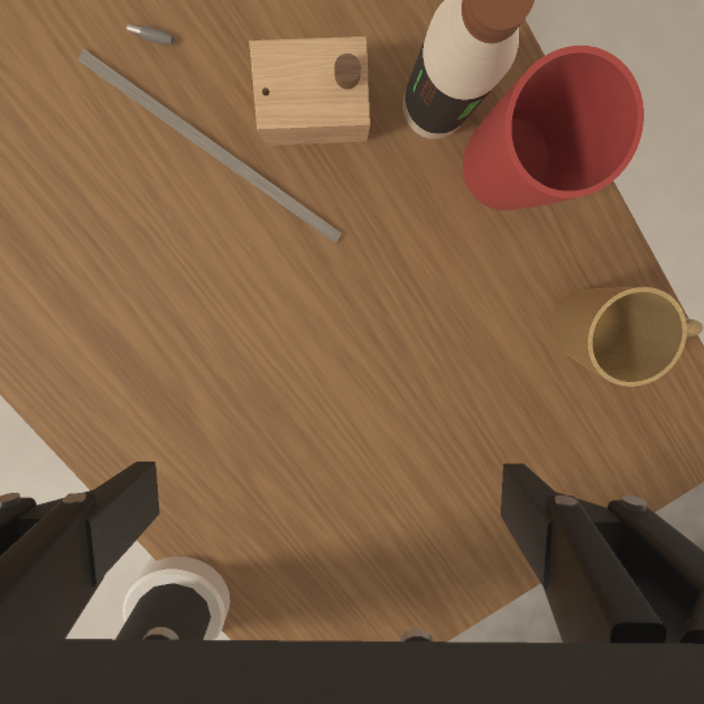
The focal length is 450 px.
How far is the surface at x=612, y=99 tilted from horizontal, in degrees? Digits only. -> 89
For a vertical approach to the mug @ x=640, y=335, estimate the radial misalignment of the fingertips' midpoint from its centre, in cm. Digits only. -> 21
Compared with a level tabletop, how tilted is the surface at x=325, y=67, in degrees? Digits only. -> 0
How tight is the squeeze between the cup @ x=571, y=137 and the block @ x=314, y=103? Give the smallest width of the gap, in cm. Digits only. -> 7
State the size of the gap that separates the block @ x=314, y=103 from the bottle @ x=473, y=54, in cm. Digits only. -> 3
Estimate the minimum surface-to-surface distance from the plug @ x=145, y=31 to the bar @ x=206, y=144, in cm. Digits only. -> 3
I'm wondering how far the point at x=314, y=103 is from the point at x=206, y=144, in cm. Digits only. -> 9
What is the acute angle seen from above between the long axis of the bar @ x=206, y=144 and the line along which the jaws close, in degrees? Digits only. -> 35
